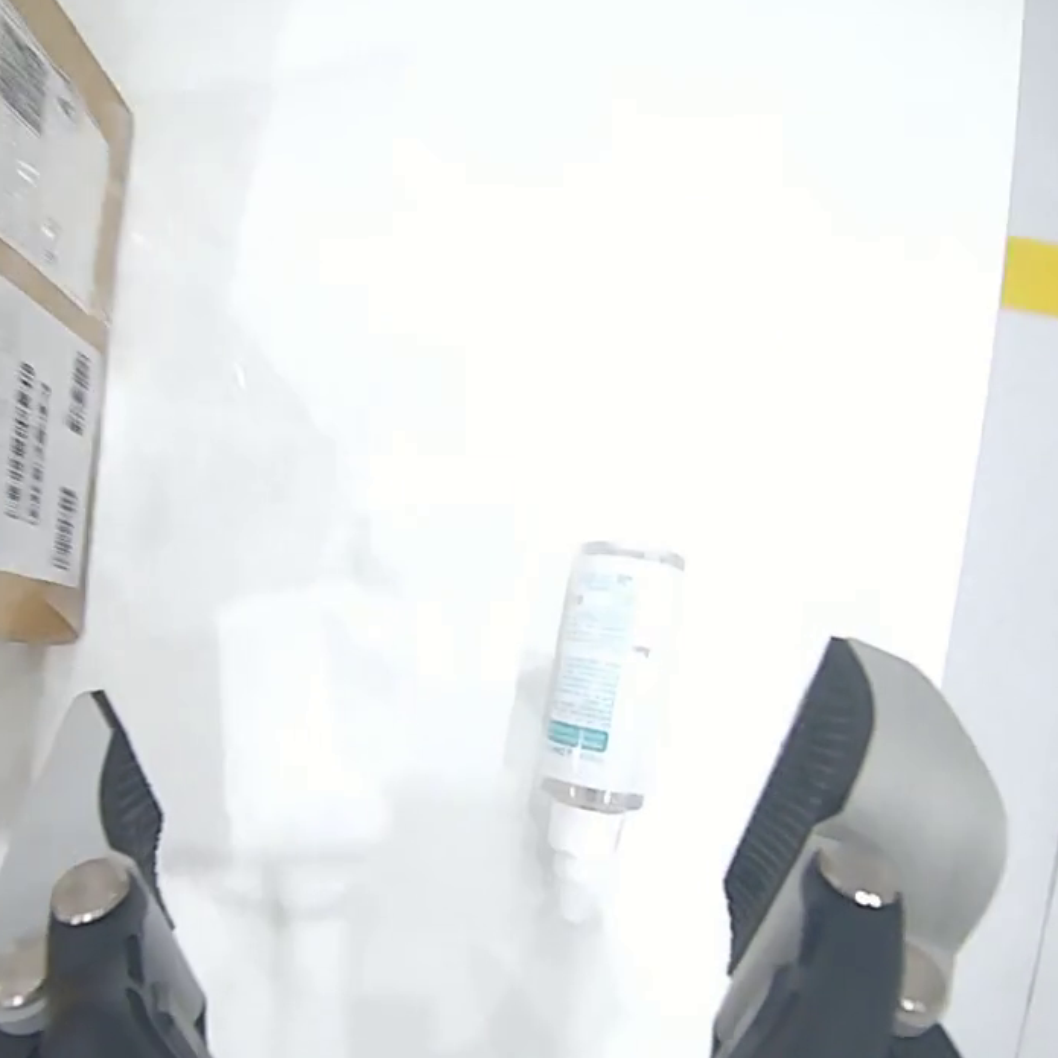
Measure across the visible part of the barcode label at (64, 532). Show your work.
Real size ≈ 3.4 cm
Edge pixels: (61, 568), (69, 488)
Apparent size = √((69 − 61)² + (568 − 488)²) = 80 px
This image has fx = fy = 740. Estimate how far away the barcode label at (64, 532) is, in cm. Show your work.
Depth = focal length × real size / apparent size = 740 × 3.4 / 80 = 31.4 cm
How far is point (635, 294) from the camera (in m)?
0.311
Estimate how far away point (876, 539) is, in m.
0.304
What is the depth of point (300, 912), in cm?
31.2
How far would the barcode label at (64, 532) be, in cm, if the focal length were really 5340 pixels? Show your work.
Depth = focal length × real size / apparent size = 5340 × 3.4 / 80 = 226.9 cm
